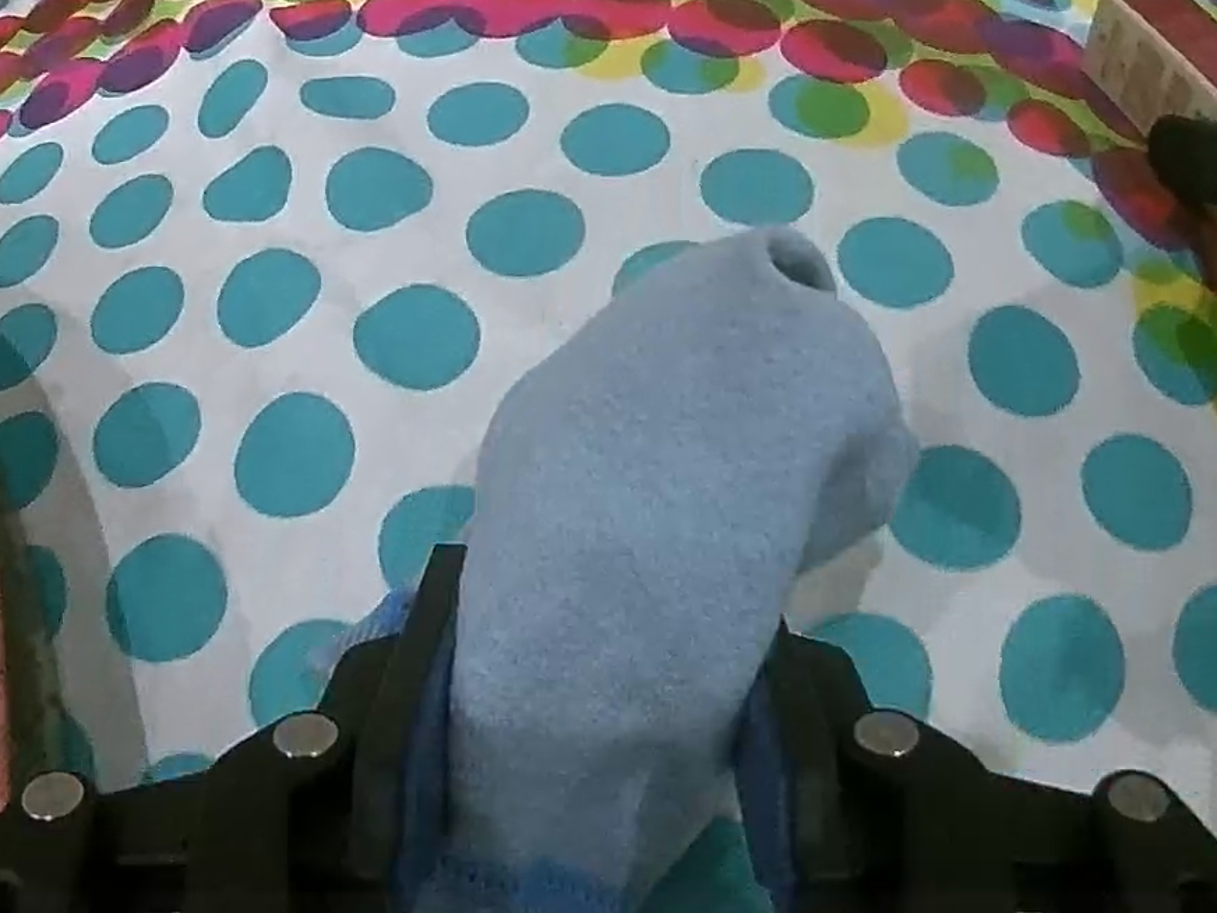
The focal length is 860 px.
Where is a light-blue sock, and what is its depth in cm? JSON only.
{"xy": [720, 430], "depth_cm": 9.7}
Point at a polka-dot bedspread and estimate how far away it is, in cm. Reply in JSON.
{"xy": [263, 177], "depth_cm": 19.1}
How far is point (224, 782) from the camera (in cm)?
6.6
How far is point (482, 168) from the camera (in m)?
0.190
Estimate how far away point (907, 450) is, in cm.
10.8
